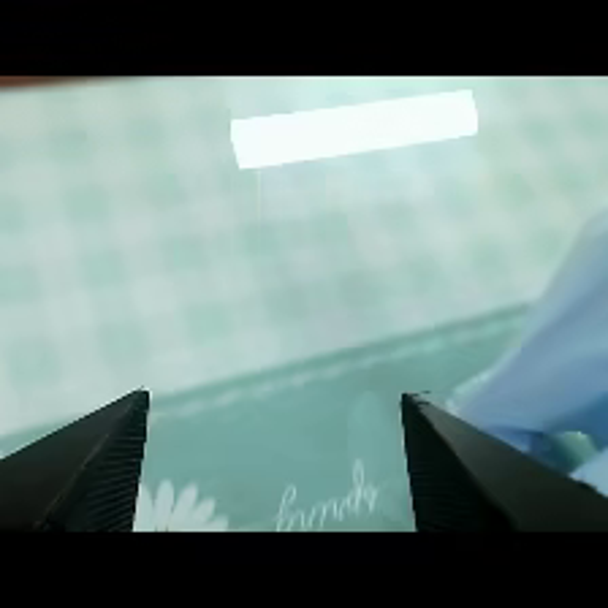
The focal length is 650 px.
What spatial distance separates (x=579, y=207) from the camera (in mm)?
736

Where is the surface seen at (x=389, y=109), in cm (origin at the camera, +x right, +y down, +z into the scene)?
(12.1, -23.4, 74.3)

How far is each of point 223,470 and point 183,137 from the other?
0.345 metres

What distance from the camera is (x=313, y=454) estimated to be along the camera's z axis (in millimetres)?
559

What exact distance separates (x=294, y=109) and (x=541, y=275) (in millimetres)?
319

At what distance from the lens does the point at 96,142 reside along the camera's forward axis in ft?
2.143

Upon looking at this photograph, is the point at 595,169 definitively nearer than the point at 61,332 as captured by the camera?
No

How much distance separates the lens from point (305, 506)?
21.23 inches

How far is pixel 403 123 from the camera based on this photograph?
73.8 centimetres

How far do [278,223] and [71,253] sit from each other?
0.199 metres

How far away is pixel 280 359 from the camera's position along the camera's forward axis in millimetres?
590

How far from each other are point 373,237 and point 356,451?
0.732 ft

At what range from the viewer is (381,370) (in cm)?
60.5

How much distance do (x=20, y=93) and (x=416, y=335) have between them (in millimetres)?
463

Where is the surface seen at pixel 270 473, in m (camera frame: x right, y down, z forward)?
(-0.011, 0.133, 0.546)

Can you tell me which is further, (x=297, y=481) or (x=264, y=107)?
(x=264, y=107)

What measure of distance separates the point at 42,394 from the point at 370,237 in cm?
34.7

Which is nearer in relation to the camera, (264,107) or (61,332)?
(61,332)

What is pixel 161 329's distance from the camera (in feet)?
1.903

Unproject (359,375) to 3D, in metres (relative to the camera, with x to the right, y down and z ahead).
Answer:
(0.070, 0.056, 0.598)

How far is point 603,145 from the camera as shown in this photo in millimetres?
784
